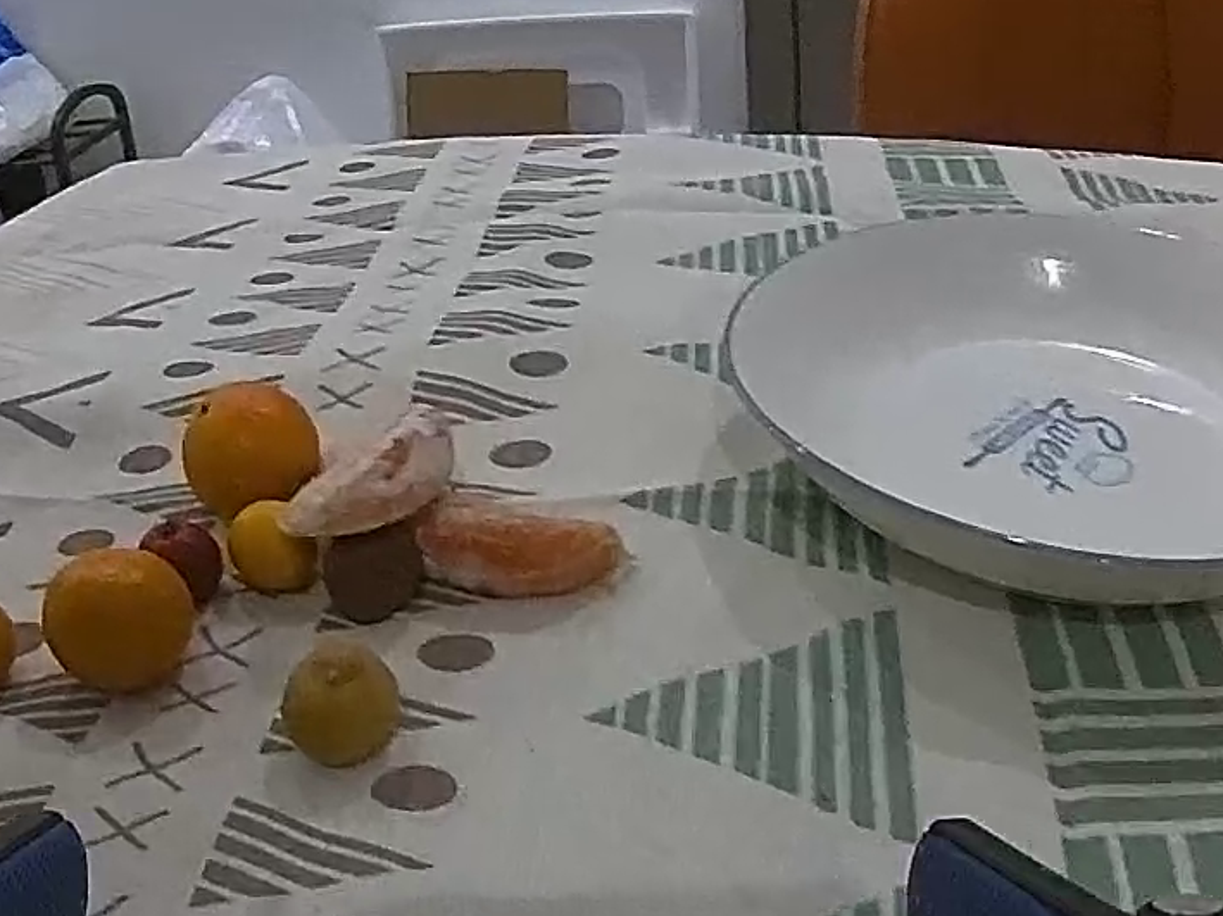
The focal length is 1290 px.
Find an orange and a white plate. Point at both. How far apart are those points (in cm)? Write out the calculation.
Orange: at (112, 611), depth ~ 30.6 cm
White plate: at (1072, 409), depth ~ 37.3 cm
Gap in the image plane ~ 28.0 cm
Depth gap = 37.3 - 30.6 = 6.7 cm
Straight-line distance = sqrt(gap in the image plane**2 + depth gap**2) = sqrt(28.0**2 + 6.7**2) = 28.8 cm
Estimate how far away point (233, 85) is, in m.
1.95
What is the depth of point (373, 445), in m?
0.33
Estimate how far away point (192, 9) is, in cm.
188.8
